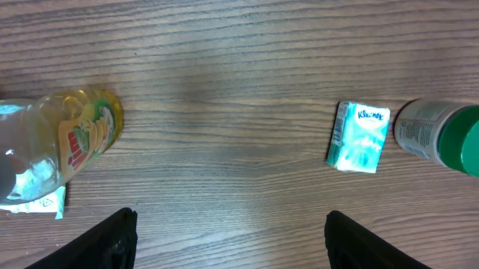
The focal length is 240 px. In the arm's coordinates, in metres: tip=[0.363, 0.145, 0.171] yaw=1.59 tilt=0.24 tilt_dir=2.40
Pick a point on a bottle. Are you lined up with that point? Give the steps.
Bottle: at (60, 129)
Where the gripper would land: (211, 125)
Offset right in the picture: about -0.096 m
Offset up in the picture: about 0.023 m
Picture right, in the arm's axes = (cos(yaw), sin(yaw)) = (cos(1.59), sin(1.59)) = (-0.019, 1.000)
Picture up, in the arm's axes = (-sin(yaw), cos(yaw)) = (-1.000, -0.019)
Move = offset right * picture right + offset up * picture up = -0.096 * (-0.019, 1.000) + 0.023 * (-1.000, -0.019) = (-0.021, -0.096) m
New position = tip + move = (0.363, 0.145) + (-0.021, -0.096) = (0.342, 0.049) m
Length of the move = sqrt((-0.021)^2 + (-0.096)^2) = 0.098 m
Lined up (within 0.02 m)? 0.098 >= 0.02, so no
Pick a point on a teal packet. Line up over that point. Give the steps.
Teal packet: at (361, 123)
Where the gripper would land: (211, 125)
Offset right in the picture: about 0.159 m
Offset up in the picture: about 0.004 m
Picture right, in the arm's axes = (cos(yaw), sin(yaw)) = (cos(1.59), sin(1.59)) = (-0.019, 1.000)
Picture up, in the arm's axes = (-sin(yaw), cos(yaw)) = (-1.000, -0.019)
Move = offset right * picture right + offset up * picture up = 0.159 * (-0.019, 1.000) + 0.004 * (-1.000, -0.019) = (-0.007, 0.159) m
New position = tip + move = (0.363, 0.145) + (-0.007, 0.159) = (0.356, 0.304) m
Length of the move = sqrt((-0.007)^2 + 0.159^2) = 0.159 m
Lined up already (within 0.02 m)? 0.159 >= 0.02, so no
